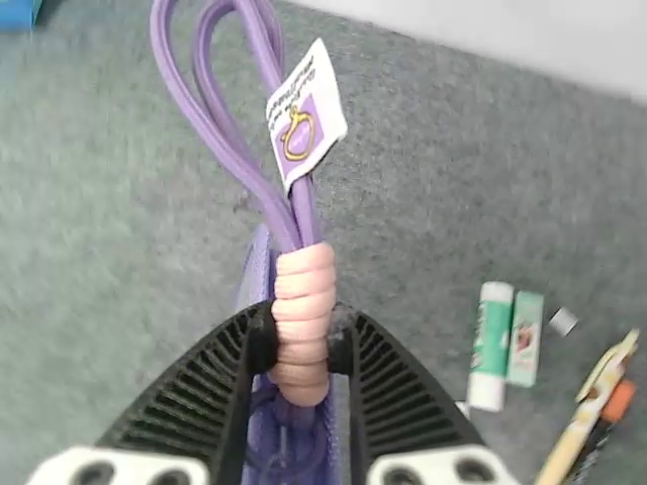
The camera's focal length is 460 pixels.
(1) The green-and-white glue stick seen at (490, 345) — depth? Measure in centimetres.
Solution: 28.6 centimeters.
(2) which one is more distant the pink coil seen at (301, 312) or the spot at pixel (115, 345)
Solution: The spot at pixel (115, 345).
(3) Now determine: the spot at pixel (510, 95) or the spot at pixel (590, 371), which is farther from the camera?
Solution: The spot at pixel (510, 95).
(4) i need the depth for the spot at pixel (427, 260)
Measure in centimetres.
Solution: 31.8 centimeters.
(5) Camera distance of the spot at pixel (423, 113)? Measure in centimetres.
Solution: 34.8 centimeters.
